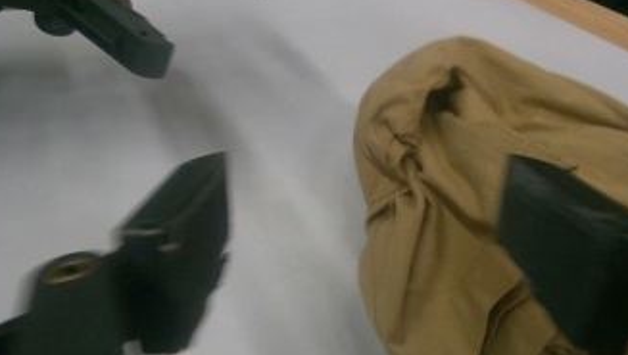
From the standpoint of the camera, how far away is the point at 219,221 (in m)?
0.09

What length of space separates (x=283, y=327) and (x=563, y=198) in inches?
5.66

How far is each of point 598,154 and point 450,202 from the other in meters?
0.06

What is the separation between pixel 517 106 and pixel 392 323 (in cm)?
11.6

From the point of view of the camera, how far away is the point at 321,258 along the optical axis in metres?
0.21

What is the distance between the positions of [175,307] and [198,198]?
0.02m

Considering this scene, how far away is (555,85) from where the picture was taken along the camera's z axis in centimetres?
18.8

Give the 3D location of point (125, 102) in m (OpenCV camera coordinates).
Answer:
(-0.133, -0.053, 0.296)

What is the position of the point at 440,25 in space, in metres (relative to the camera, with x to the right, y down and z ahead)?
(0.110, -0.132, 0.354)

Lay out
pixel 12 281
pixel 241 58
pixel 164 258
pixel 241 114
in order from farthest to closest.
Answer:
pixel 241 58, pixel 241 114, pixel 12 281, pixel 164 258

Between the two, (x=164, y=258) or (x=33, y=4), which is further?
(x=33, y=4)

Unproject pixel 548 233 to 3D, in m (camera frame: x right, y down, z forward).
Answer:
(0.044, 0.010, 0.078)

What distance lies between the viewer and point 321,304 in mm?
196

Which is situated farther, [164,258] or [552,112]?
[552,112]

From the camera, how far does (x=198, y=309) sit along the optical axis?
0.258 feet

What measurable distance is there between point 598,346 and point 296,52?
11.69 inches

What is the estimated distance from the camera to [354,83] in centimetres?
30.3

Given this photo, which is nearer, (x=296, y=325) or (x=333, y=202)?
(x=296, y=325)

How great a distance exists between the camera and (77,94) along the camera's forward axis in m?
0.30

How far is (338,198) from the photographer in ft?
0.77

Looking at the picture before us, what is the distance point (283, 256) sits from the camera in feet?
0.70

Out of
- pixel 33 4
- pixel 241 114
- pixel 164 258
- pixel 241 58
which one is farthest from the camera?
pixel 241 58

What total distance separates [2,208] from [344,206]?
0.631 feet
